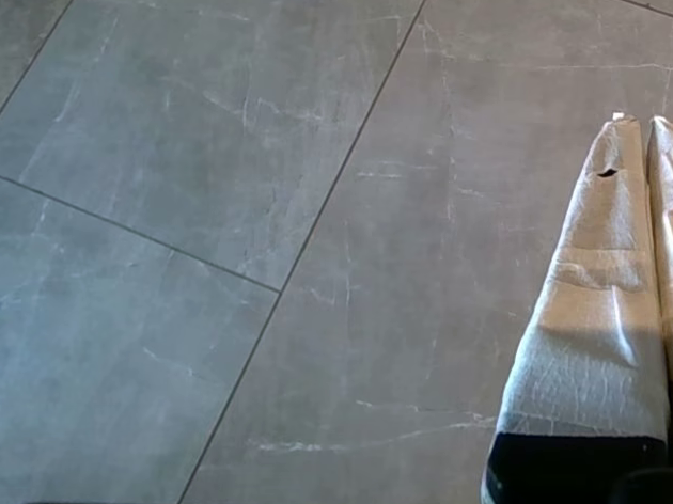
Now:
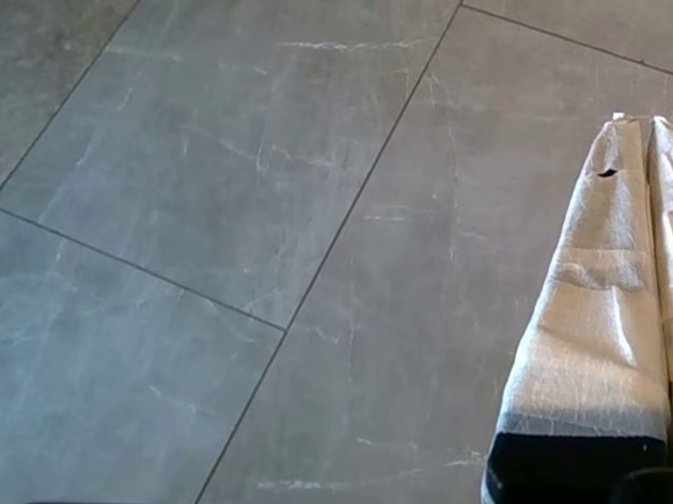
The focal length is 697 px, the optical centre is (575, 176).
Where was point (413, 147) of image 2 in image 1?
[407, 100]
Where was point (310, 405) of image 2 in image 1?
[308, 367]
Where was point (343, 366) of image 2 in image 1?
[340, 328]
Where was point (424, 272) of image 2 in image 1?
[421, 231]
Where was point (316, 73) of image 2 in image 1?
[302, 20]
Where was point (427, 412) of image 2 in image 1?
[428, 375]
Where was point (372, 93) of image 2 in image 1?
[361, 41]
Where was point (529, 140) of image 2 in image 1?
[528, 91]
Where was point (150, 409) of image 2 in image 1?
[146, 372]
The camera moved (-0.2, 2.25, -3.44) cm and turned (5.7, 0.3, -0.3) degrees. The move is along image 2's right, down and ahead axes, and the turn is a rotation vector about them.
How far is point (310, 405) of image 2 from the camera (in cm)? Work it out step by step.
In image 1: (308, 367)
Lens distortion: small
With the camera's turn undone = (308, 367) rotated by (-5.7, -0.3, 0.3) degrees = (294, 443)
Shift in y = 443 - 405 = 38 px
Pixels from centre = 443 - 176 = 267 px
Depth = (focal length * move down - pixels from centre * move ahead) / shift = (697 * 2.25 - 267 * (-3.44)) / 38 = (1568.25 - (-918.48)) / 38 = 2486.73 / 38 = 65.4 cm
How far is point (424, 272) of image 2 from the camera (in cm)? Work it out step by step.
In image 1: (421, 231)
Lens distortion: small
With the camera's turn undone = (421, 231) rotated by (-5.7, -0.3, 0.3) degrees = (415, 301)
Shift in y = 301 - 272 = 29 px
Pixels from centre = 301 - 176 = 125 px
Depth = (focal length * move down - pixels from centre * move ahead) / shift = (697 * 2.25 - 125 * (-3.44)) / 29 = (1568.25 - (-430)) / 29 = 1998.25 / 29 = 68.9 cm
